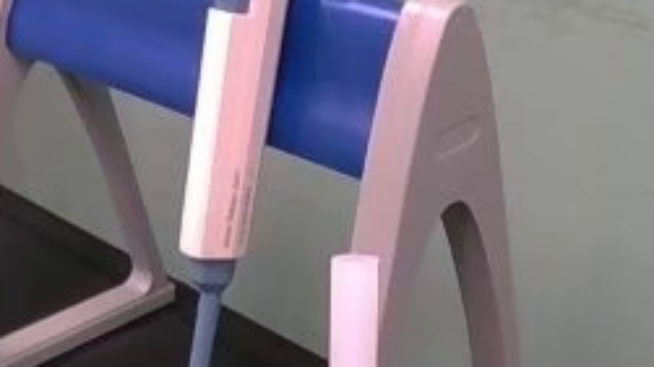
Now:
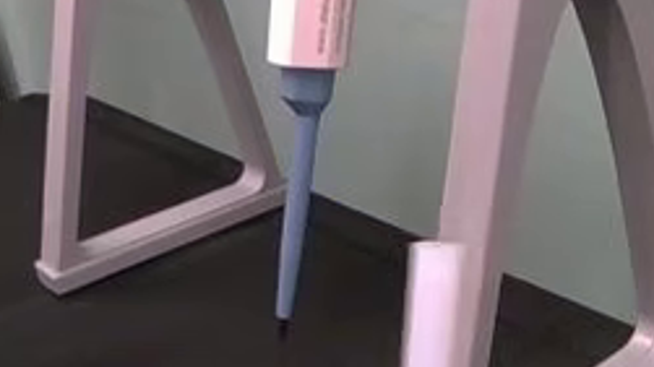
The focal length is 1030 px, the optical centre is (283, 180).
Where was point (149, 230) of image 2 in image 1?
[46, 334]
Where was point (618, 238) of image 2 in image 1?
[464, 315]
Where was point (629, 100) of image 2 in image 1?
[480, 283]
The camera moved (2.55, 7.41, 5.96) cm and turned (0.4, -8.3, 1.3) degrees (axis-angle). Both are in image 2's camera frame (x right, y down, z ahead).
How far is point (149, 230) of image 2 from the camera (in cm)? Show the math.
Same point in image 1: (46, 334)
Lens distortion: small
Corrected for the turn = (46, 334) rotated by (-0.4, 8.3, -1.3) degrees = (202, 341)
Parallax in y = 341 - 230 = 111 px
Pixels from centre = 341 - 180 = 161 px
Depth = (focal length * move down - pixels from centre * move ahead) / parallax = (1030 * 7.41 - 161 * 5.96) / 111 = (7632.3 - 959.56) / 111 = 6672.74 / 111 = 60.1 cm
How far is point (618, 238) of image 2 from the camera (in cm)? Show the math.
Same point in image 1: (464, 315)
Lens distortion: small
Corrected for the turn = (464, 315) rotated by (-0.4, 8.3, -1.3) degrees = (626, 321)
Parallax in y = 321 - 238 = 83 px
Pixels from centre = 321 - 180 = 141 px
Depth = (focal length * move down - pixels from centre * move ahead) / parallax = (1030 * 7.41 - 141 * 5.96) / 83 = (7632.3 - 840.36) / 83 = 6791.94 / 83 = 81.8 cm
